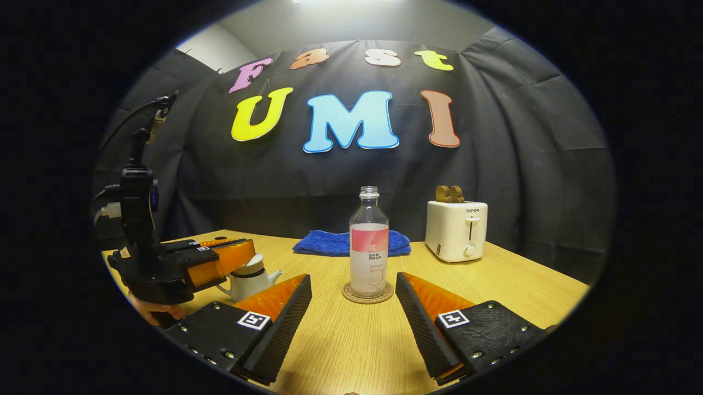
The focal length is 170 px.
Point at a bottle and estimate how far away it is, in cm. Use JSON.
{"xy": [369, 220], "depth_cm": 24.6}
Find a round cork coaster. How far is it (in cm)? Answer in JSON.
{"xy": [367, 300], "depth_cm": 24.1}
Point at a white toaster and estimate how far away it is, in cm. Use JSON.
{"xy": [457, 220], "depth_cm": 35.2}
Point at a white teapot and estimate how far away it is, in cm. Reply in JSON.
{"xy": [250, 280], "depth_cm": 18.9}
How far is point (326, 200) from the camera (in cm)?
65.0
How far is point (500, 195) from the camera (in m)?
0.550
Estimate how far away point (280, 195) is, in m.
0.673
